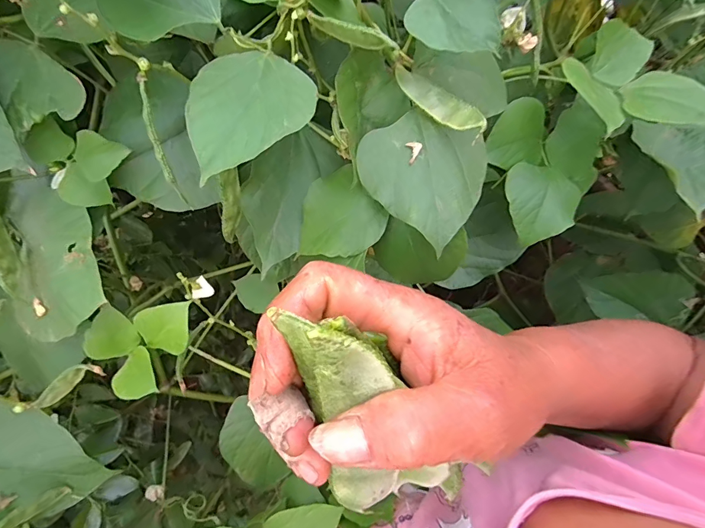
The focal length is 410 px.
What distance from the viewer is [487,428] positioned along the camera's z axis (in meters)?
0.137

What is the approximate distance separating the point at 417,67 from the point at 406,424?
22.0 centimetres

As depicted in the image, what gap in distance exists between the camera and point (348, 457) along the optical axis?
5.19 inches

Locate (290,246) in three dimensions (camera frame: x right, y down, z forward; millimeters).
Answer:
(-41, -12, 266)

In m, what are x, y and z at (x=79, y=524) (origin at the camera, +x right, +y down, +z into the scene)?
(-0.206, 0.196, 0.300)

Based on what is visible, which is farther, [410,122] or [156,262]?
[156,262]

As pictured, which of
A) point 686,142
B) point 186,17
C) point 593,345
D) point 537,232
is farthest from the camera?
point 686,142

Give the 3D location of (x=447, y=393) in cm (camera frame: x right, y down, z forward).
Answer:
(3.1, 4.3, 13.7)

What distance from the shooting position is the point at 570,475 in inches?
10.01

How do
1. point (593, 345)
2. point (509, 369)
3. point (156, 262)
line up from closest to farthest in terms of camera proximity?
1. point (509, 369)
2. point (593, 345)
3. point (156, 262)

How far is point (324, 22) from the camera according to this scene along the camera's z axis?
200 mm

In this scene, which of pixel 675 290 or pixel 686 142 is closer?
pixel 686 142

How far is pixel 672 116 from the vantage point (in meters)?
0.264

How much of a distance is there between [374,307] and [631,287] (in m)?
0.366

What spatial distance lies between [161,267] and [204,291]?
0.198 metres

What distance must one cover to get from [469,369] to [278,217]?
6.43 inches

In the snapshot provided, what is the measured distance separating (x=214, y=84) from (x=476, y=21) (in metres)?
0.135

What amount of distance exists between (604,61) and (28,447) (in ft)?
1.511

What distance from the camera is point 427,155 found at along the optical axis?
238mm

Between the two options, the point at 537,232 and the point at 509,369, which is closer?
the point at 509,369

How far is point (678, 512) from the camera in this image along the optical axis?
0.637 feet

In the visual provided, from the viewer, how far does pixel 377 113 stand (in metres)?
0.262

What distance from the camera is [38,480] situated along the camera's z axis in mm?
252
